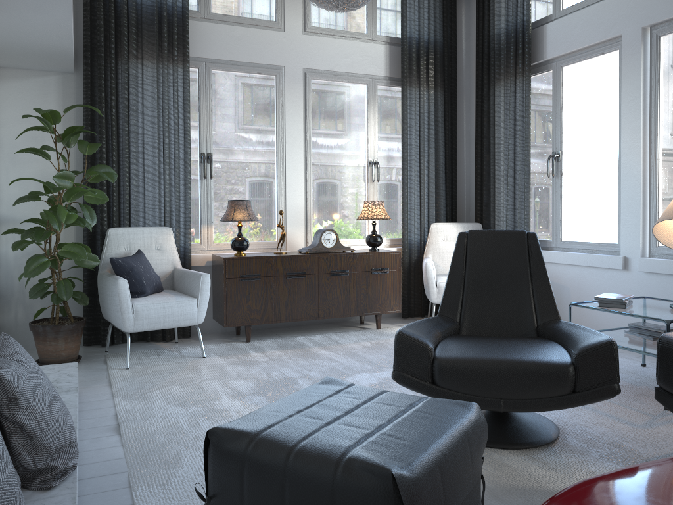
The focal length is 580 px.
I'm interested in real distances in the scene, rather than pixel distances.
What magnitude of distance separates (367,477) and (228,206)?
10.2 ft

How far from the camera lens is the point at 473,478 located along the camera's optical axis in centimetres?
149

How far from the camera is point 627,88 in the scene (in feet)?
12.6

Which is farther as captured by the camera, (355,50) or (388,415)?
(355,50)

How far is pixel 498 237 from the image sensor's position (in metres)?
2.81

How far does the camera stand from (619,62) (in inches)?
155

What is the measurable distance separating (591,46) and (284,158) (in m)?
2.41

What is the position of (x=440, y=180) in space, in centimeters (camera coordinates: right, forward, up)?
(90, 508, 42)

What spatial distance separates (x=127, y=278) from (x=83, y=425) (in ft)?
4.07

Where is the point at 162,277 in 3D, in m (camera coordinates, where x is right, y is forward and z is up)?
(-1.20, 4.02, -0.34)

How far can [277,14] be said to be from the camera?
15.1ft

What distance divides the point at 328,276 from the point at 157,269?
122 cm

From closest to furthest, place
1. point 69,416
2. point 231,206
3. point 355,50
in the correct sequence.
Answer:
point 69,416
point 231,206
point 355,50

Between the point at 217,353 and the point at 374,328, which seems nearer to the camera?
the point at 217,353

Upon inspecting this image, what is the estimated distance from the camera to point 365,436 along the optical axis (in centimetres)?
138

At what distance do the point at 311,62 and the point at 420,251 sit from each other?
1835 millimetres

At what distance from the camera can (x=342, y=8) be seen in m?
3.21

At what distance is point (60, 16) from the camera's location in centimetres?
288

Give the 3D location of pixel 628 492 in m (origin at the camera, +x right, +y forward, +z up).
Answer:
(0.63, 1.25, -0.57)

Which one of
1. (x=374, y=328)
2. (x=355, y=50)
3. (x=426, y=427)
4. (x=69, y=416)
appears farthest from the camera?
(x=355, y=50)

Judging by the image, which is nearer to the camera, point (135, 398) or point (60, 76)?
point (135, 398)

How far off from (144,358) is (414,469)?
2.80 m

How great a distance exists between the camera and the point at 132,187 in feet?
13.4
